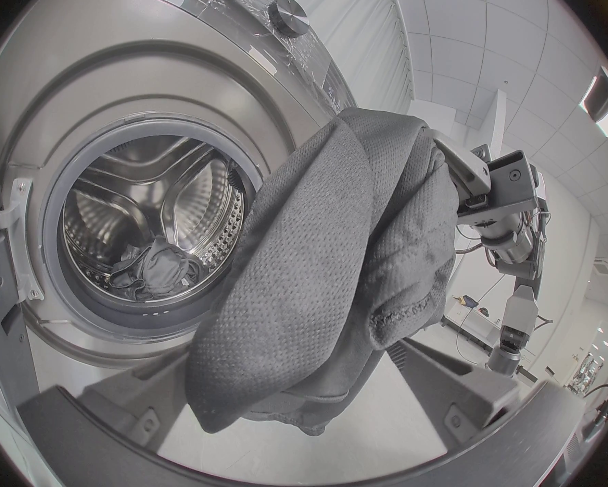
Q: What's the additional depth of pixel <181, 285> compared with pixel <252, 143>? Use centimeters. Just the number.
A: 11.9
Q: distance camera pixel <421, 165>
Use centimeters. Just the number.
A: 8.8
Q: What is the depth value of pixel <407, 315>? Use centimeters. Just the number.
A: 7.5
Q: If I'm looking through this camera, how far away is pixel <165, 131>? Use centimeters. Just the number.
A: 12.6
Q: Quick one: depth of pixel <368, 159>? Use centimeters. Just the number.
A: 8.4
